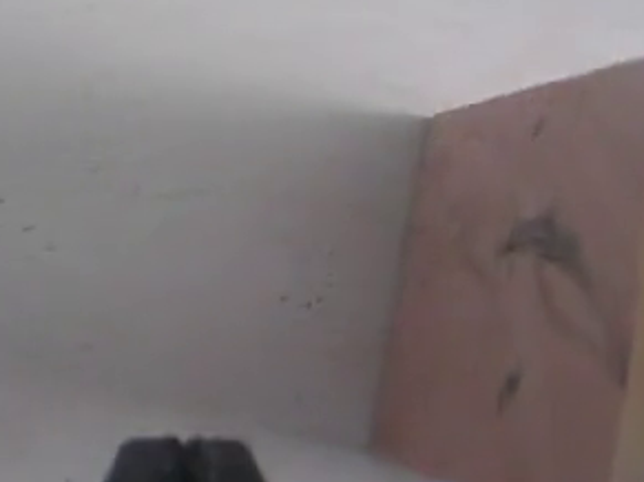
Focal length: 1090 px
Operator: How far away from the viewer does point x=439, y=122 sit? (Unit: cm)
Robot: 25.2
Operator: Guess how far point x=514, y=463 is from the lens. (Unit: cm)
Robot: 19.8
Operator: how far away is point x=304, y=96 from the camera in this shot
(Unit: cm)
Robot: 24.3
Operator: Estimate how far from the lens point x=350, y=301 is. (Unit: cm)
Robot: 24.5
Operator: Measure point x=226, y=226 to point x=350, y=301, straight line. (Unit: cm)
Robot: 3.3
